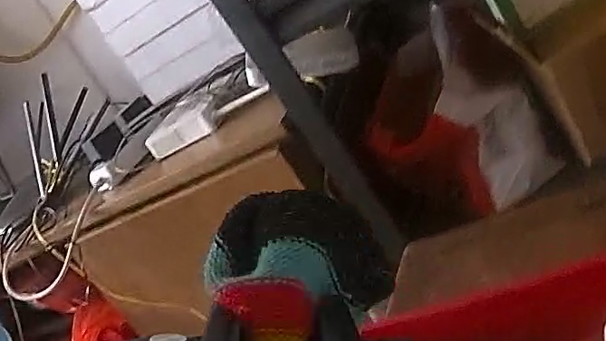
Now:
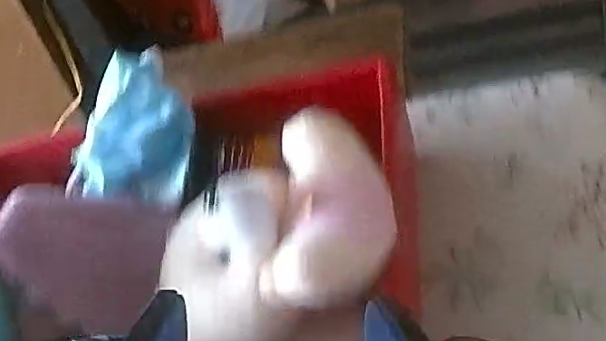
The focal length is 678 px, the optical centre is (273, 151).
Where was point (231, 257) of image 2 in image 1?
out of view
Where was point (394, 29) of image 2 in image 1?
out of view
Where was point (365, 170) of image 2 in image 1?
out of view
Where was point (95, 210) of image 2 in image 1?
out of view
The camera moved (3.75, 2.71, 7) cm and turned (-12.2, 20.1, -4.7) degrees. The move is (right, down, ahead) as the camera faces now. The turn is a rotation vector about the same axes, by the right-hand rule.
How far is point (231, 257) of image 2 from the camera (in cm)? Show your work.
Match in image 1: out of view, so can't triangulate
Estimated depth ≈ 24.2 cm
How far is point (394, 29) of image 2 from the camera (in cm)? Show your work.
Match in image 1: out of view, so can't triangulate
Estimated depth ≈ 51.0 cm
